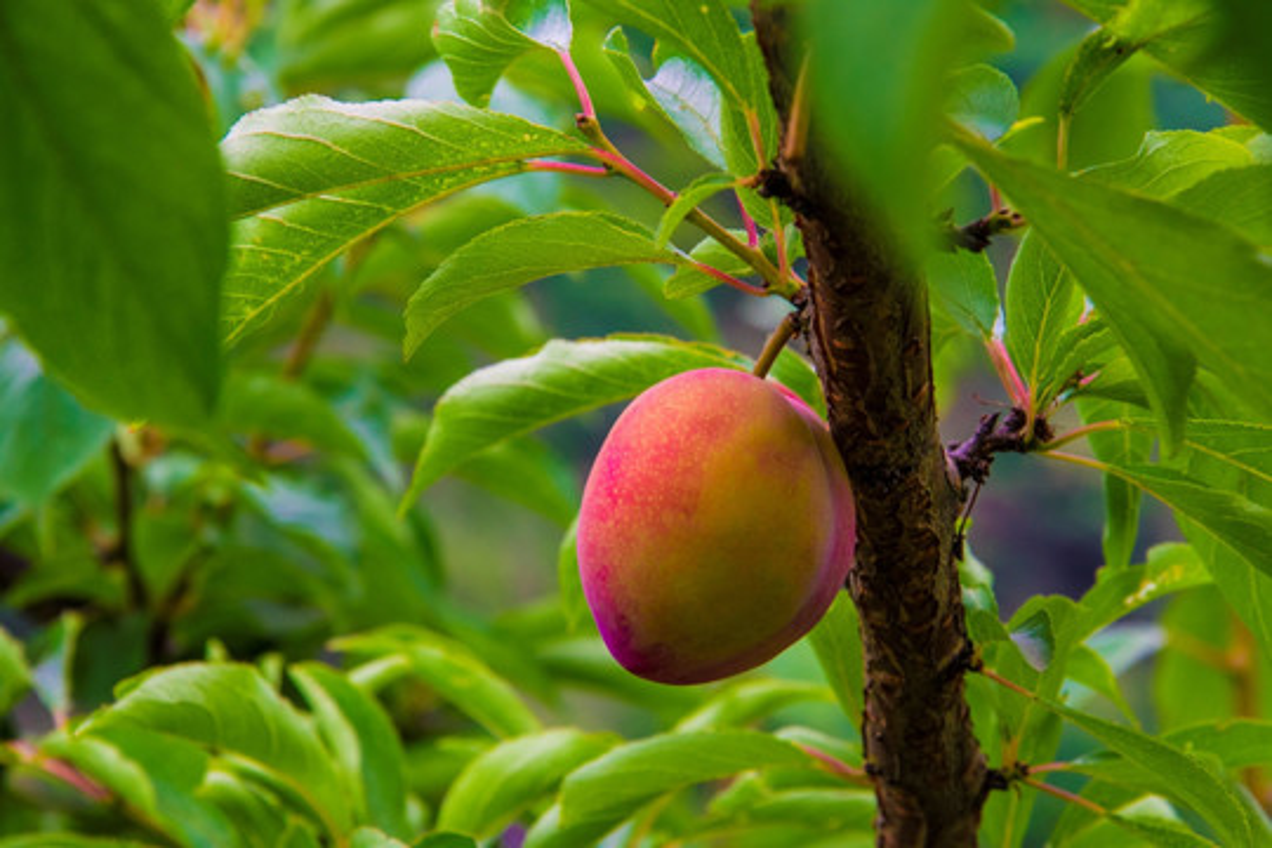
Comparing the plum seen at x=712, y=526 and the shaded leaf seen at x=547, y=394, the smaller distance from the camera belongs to the plum.
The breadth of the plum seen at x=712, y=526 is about 0.049m.
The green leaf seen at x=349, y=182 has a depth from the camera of 0.313m.
